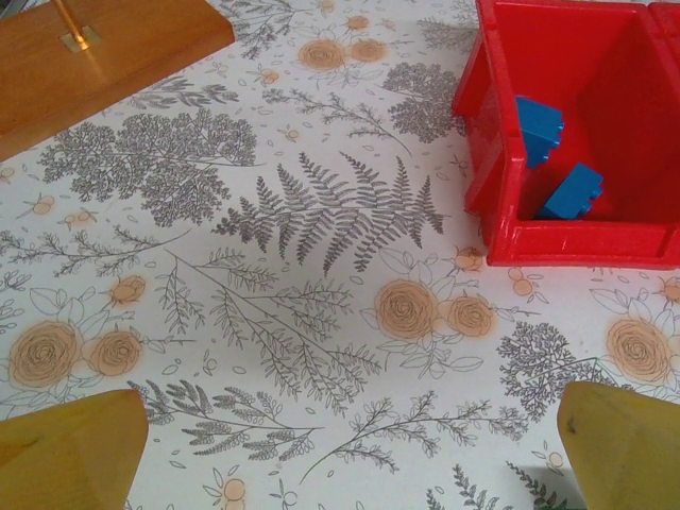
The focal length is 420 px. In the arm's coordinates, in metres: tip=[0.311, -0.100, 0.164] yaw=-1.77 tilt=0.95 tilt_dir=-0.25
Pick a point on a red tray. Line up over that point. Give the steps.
Red tray: at (593, 61)
Going straight down, the gripper lands at: (330, 449)
Error right in the picture ≈ 0.196 m
Error up in the picture ≈ 0.265 m
Picture right, in the arm's axes = (cos(yaw), sin(yaw)) = (cos(-1.77), sin(-1.77)) = (-0.198, -0.980)
Picture up, in the arm's axes = (-sin(yaw), cos(yaw)) = (0.980, -0.198)
Move = error right × picture right + error up × picture up = 0.196 × (-0.198, -0.980) + 0.265 × (0.980, -0.198) = (0.221, -0.245) m
Target = tip + move = (0.311, -0.100) + (0.221, -0.245) = (0.532, -0.345) m
Distance to move = √(0.221² + (-0.245)²) = 0.330 m
Lined up before moving (within 0.02 m)? 0.330 ≥ 0.02, so no
